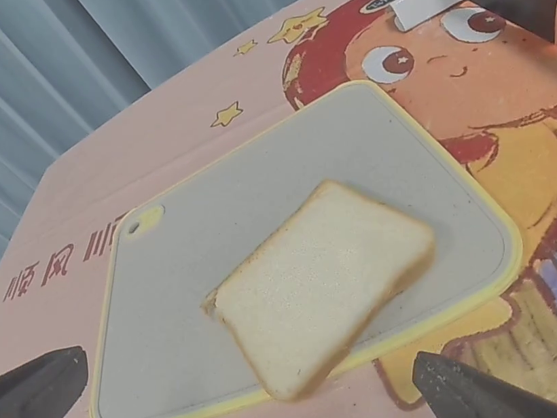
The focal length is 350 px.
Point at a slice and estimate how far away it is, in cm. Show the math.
Position in the image: (295, 305)
Edges: (245, 357), (393, 209)
Size in pixels = sqrt((393 - 245)^2 + (357 - 209)^2) = 209 px
True size ≈ 10.3 cm
Distance from the camera = focal length * true size / size in pixels = 350 * 10.3 / 209 = 17.2 cm
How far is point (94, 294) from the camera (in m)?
0.270
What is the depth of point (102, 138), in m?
0.538
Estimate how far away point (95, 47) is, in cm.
93.2
